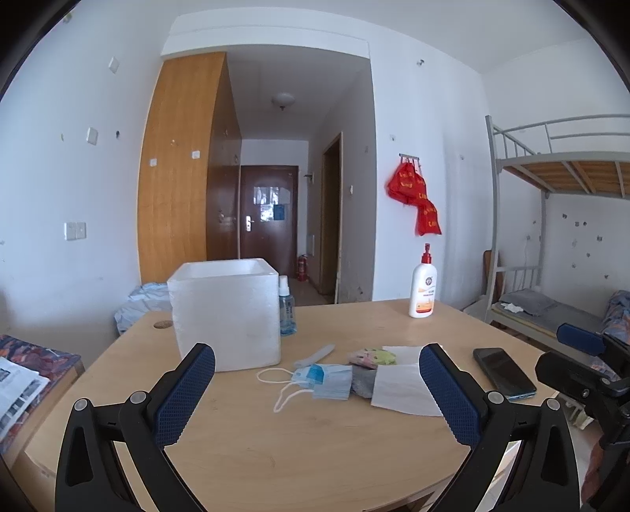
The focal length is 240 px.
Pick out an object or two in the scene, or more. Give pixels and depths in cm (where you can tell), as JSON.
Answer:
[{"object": "white foam box", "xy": [228, 311], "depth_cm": 34.7}, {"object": "bunk bed", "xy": [543, 230]}, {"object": "small spray bottle", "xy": [286, 311], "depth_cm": 51.0}, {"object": "grey strip", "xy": [315, 354], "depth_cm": 41.8}, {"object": "white tissue sheet", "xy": [402, 384], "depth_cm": 29.3}, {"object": "black phone", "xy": [503, 371], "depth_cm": 30.2}]

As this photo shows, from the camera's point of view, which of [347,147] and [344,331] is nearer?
[344,331]

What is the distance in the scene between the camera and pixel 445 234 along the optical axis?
1.960 m

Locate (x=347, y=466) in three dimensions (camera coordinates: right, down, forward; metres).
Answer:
(0.033, 0.200, 0.192)

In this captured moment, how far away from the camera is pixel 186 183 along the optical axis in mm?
1507

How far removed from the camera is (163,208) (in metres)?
1.500

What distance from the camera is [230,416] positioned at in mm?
263

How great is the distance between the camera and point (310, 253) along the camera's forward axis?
3.987 m

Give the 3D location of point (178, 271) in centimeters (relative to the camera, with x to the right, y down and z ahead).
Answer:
(-24.6, -0.5, 38.4)

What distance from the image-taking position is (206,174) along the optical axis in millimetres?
1538

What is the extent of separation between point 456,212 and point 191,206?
7.432 ft

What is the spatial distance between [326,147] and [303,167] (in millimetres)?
1244

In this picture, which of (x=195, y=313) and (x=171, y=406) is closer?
(x=171, y=406)

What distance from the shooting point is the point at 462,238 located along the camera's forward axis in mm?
2022

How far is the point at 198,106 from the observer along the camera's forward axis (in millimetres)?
1382

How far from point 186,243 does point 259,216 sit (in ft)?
8.514

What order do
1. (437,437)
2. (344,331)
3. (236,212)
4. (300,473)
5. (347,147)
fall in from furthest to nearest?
(236,212), (347,147), (344,331), (437,437), (300,473)

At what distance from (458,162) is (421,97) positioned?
716mm
